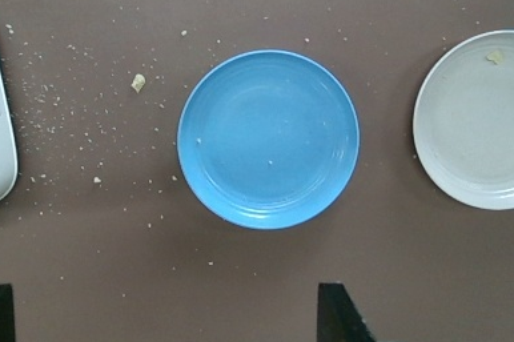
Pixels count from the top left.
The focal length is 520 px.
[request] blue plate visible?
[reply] Yes.
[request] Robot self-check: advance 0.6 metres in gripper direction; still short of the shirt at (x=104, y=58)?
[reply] Not in the image.
